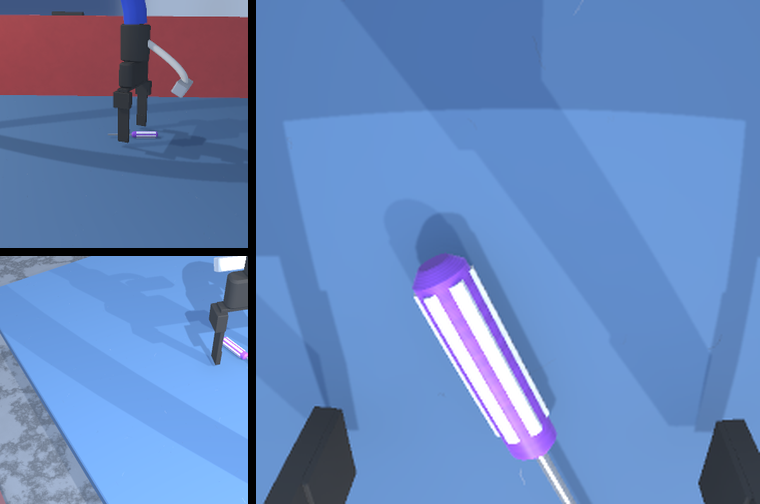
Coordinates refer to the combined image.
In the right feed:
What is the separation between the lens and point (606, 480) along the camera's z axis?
15.4 cm

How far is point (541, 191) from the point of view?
12.2 cm

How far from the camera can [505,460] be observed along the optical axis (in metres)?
0.152

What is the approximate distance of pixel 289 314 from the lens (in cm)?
13.6

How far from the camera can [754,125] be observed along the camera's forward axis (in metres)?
0.114

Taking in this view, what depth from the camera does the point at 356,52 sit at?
0.112m
